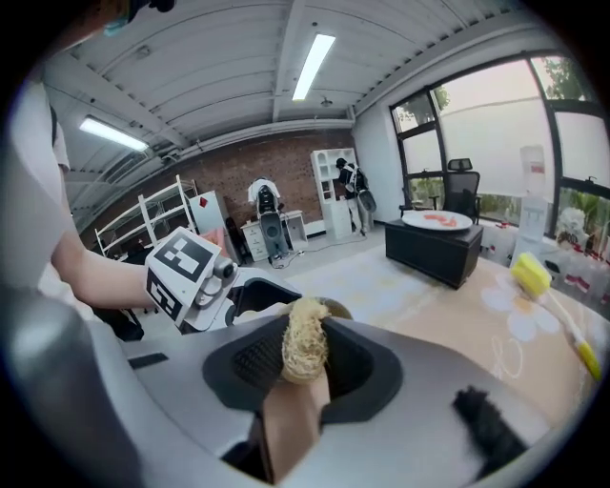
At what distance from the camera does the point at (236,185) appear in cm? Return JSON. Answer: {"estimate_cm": 285}
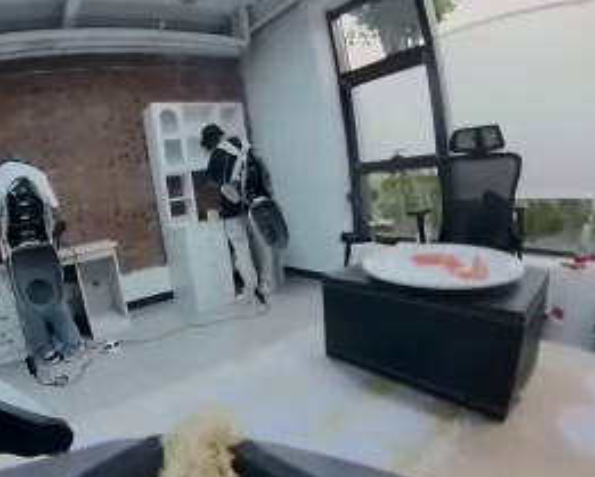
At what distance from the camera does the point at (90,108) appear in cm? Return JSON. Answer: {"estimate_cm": 278}
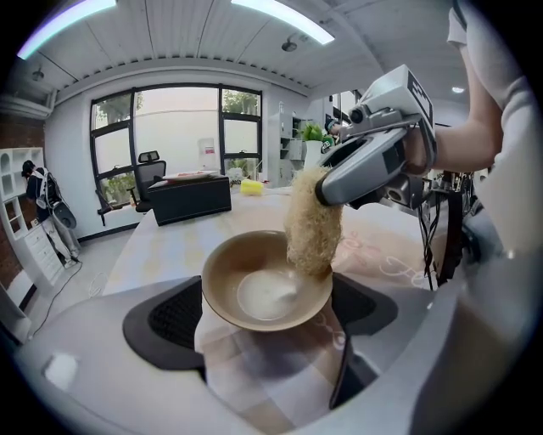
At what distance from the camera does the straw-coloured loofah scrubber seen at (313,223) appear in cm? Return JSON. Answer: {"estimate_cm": 10}
